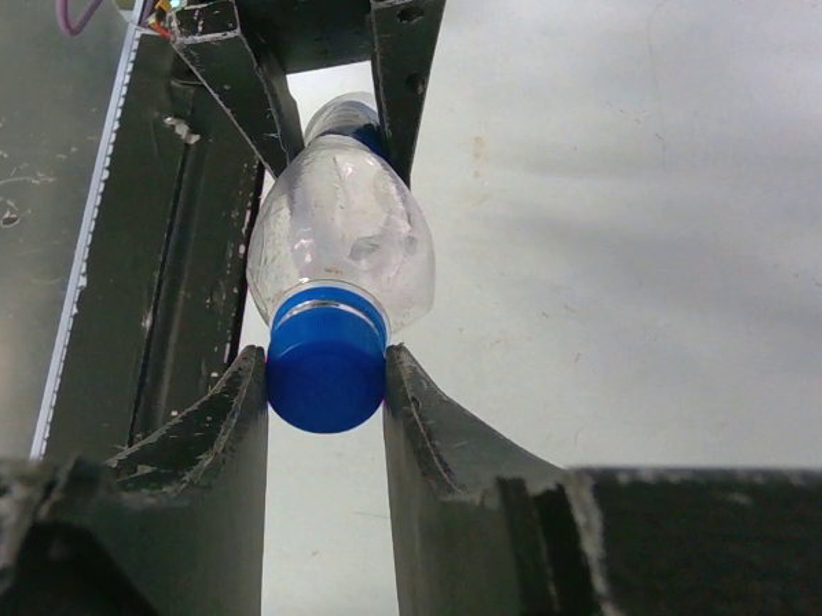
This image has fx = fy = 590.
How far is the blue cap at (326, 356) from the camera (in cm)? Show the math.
Real size ≈ 3.5 cm
Opposite edges: (321, 433), (332, 287)
Apparent size = √((332 − 321)² + (433 − 287)²) = 146 px
Depth = focal length × real size ÷ apparent size = 590 × 3.5 ÷ 146 = 14.1 cm
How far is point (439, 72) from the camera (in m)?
0.483
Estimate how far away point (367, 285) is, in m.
0.171
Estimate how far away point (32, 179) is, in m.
0.465
